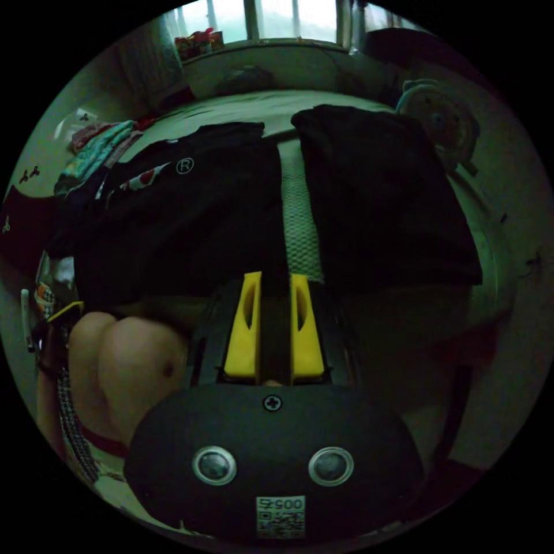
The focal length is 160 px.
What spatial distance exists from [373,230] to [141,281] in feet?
1.045

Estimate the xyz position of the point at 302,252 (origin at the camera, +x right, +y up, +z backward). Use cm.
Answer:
(3.2, 3.9, -20.7)

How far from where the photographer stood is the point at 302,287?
102mm

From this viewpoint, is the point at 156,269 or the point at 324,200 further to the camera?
the point at 156,269

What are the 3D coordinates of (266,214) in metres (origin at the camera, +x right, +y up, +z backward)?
(-0.016, 0.097, -0.222)

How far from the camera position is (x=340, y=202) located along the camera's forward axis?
151 mm

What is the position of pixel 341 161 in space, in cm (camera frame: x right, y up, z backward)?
(7.4, 14.0, -15.0)

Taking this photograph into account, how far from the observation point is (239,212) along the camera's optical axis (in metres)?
0.227

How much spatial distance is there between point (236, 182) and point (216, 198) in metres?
0.047

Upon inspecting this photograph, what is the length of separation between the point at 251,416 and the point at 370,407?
1.63 inches

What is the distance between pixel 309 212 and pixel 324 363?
213 millimetres

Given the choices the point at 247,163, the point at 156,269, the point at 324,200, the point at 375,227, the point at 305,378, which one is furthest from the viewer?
the point at 247,163

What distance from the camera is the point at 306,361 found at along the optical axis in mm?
65

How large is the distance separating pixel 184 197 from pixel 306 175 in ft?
0.723

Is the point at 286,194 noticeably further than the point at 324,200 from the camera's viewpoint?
Yes

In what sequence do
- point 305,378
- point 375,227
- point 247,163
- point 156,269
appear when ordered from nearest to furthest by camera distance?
point 305,378, point 375,227, point 156,269, point 247,163

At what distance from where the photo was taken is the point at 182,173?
10.27 inches

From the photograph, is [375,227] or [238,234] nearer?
[375,227]

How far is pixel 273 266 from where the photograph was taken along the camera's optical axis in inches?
7.80

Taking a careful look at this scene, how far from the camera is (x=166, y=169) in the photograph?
253mm

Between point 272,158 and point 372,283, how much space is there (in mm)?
279

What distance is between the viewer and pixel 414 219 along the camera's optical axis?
12.2cm

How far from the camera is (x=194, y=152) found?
1.015 ft
